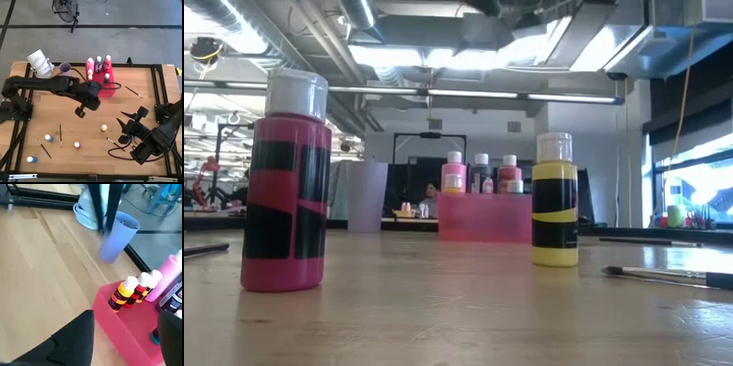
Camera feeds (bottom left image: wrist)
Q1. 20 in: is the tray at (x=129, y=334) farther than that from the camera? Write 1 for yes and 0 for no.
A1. 0

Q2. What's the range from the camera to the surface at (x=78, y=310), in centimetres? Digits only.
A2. 46.3

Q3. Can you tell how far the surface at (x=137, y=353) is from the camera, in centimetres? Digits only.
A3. 38.2

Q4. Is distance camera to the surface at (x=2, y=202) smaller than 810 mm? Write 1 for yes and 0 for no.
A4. 1

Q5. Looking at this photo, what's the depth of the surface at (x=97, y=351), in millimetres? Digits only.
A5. 411

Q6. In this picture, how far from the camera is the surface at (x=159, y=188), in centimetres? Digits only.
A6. 333.7

